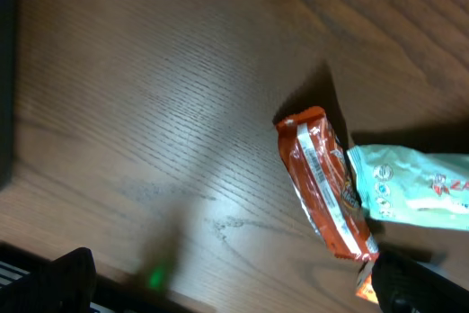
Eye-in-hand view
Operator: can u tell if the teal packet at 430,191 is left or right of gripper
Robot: right
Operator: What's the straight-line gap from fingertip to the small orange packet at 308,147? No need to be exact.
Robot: 16cm
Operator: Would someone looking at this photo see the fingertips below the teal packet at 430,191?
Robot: yes
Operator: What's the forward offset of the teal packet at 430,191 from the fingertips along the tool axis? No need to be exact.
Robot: 12cm
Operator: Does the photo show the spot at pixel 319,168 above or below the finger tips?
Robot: above
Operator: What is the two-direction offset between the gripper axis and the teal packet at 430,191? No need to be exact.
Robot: right 15cm; down 4cm
